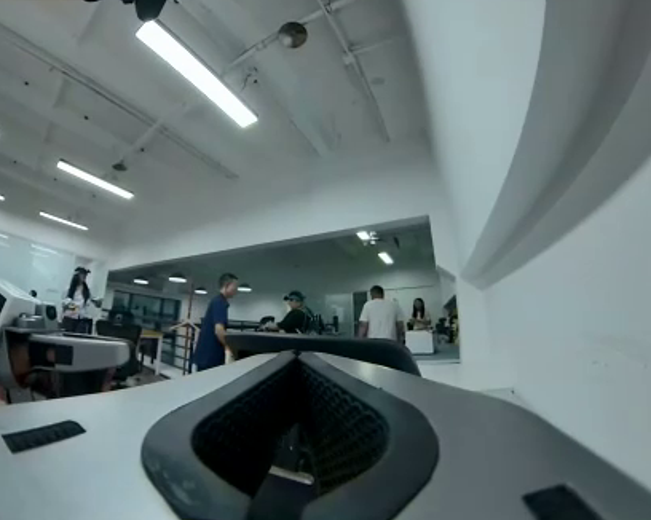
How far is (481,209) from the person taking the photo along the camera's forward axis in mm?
872

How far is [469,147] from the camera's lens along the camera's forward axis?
816 mm

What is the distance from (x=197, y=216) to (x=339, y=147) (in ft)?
9.288

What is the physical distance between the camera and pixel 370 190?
261.7 centimetres

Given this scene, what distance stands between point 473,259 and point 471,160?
67.6cm

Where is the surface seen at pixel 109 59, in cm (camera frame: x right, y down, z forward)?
(-216.7, -200.2, 135.8)

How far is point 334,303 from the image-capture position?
19.235 ft

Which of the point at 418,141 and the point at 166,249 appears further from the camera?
the point at 166,249

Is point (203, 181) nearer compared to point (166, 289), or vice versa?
point (203, 181)

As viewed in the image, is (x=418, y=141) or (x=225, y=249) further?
(x=225, y=249)

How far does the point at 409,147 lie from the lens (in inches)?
97.88

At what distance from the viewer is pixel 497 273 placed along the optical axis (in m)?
1.301

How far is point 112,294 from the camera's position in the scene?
4.824 m

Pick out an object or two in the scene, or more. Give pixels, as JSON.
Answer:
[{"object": "backrest", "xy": [335, 346]}]

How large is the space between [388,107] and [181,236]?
4088mm

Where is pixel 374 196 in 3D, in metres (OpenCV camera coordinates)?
(0.547, -0.690, 2.589)

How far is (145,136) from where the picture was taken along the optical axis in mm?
2011

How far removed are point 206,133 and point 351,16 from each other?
2.287 m
